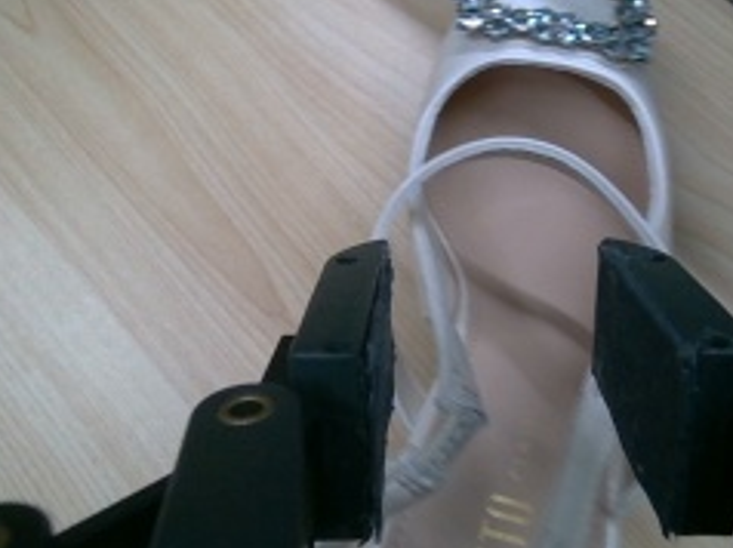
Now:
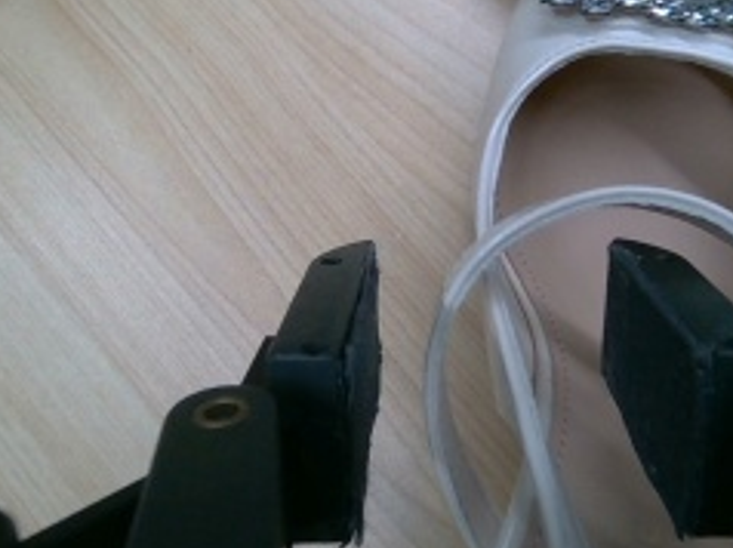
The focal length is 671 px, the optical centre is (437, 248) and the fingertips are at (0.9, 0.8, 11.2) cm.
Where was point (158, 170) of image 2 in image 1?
[161, 166]
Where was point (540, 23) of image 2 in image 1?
[457, 44]
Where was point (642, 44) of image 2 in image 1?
[529, 58]
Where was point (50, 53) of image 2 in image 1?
[76, 76]
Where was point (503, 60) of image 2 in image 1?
[435, 77]
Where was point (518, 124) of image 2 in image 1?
[441, 120]
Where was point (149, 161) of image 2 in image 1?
[154, 159]
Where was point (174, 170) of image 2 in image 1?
[174, 166]
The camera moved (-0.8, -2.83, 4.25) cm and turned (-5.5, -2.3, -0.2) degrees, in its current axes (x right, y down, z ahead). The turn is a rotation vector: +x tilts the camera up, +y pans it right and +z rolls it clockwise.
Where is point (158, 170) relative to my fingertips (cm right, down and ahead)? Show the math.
Same point in image 1: (161, 166)
Lens distortion: small
Without the rotation = (161, 166) rotated by (5.5, 2.3, 0.2) degrees = (188, 101)
Parallax in y = 101 - 170 = -69 px
Pixels from centre = 101 - 248 = -147 px
Depth = (focal length · move down - pixels from centre · move ahead) / parallax = (671 · (-2.83) - (-147) · 4.25) / (-69) = (-1898.93 - (-624.75)) / (-69) = -1274.18 / (-69) = 18.5 cm
Right of the camera = (x - centre x) · depth / focal length = (158 - 437) · 18.5 / 671 = -7.7 cm
Down from the camera = (y - centre y) · depth / focal length = (170 - 248) · 18.5 / 671 = -2.2 cm
Offset = (right, down, depth) - fingertips = (-7.7, -2.2, 18.5) - (0.9, 0.8, 11.2) = (-8.6, -3.0, 7.3) cm
If I closed now, would that point be between the fingertips? no
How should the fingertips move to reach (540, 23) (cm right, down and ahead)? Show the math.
Same point in image 1: (457, 44)
Lens distortion: small
Without the rotation = (457, 44) rotated by (5.5, 2.3, 0.2) degrees = (486, -29)
Parallax in x = 486 - 540 = -54 px
Pixels from centre = 486 - 437 = 49 px
Depth = (focal length · move right - pixels from centre · move ahead) / parallax = (671 · (-0.8) - 49 · 4.25) / (-54) = (-536.8 - 208.25) / (-54) = -745.05 / (-54) = 13.8 cm
Right of the camera = (x - centre x) · depth / focal length = (540 - 437) · 13.8 / 671 = 2.1 cm
Down from the camera = (y - centre y) · depth / focal length = (23 - 248) · 13.8 / 671 = -4.6 cm
Offset = (right, down, depth) - fingertips = (2.1, -4.6, 13.8) - (0.9, 0.8, 11.2) = (1.2, -5.4, 2.6) cm
If I closed now, would that point be between the fingertips? no
